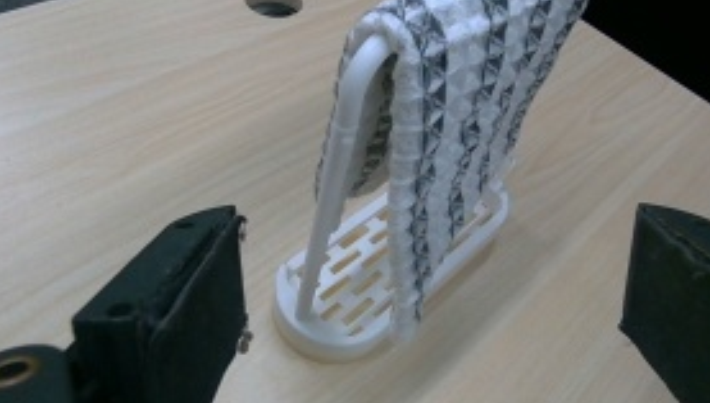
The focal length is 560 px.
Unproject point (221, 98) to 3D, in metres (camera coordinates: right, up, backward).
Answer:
(-0.093, 0.072, -0.396)

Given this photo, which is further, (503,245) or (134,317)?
(503,245)

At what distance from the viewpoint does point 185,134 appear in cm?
37.1

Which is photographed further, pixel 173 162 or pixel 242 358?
pixel 173 162

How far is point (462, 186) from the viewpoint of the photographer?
0.744 feet

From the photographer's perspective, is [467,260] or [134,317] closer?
[134,317]

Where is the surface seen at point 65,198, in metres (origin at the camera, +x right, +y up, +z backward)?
(-0.165, 0.001, -0.327)

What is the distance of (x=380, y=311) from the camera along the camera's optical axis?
0.963 feet

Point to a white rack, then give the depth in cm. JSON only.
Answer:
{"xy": [362, 275], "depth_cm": 31.0}

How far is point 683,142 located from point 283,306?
36.4cm

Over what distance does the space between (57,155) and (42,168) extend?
1.2cm

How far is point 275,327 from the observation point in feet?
0.98

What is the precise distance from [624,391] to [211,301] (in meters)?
0.29

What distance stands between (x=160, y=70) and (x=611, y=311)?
34.6 centimetres

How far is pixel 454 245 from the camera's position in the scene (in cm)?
32.7

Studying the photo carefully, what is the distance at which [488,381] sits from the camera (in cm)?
29.5

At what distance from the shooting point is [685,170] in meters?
0.42

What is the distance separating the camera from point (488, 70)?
187 millimetres
